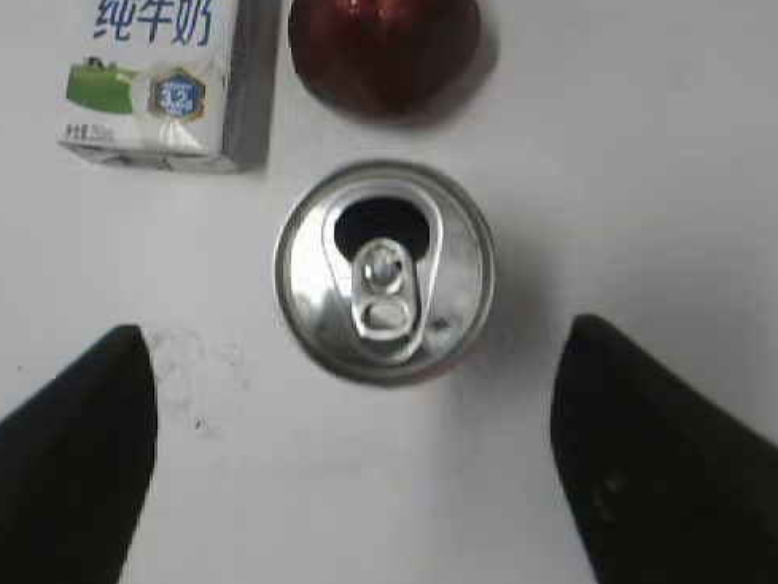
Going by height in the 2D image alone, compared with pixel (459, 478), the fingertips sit higher.
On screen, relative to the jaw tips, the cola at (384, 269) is higher.
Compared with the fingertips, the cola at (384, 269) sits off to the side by 0.7 cm to the right.
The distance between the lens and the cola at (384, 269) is 17.9 cm.
